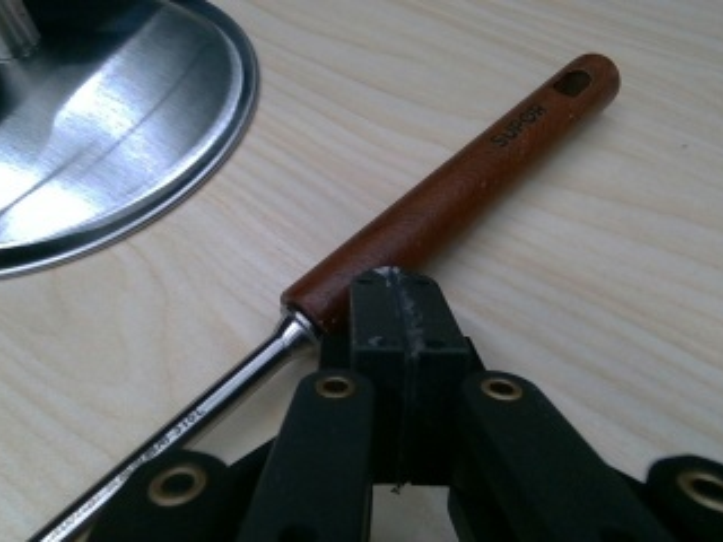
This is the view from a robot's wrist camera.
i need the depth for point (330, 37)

7.1 inches.

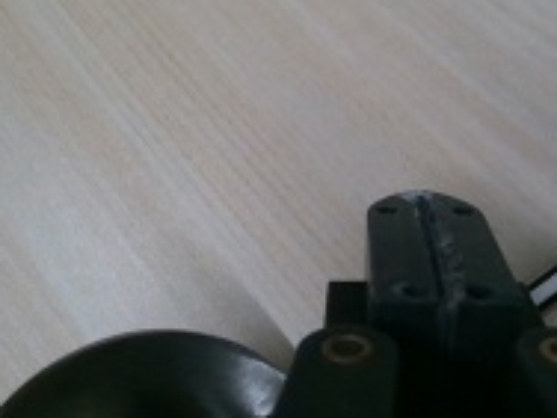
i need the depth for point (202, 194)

5.5 inches.

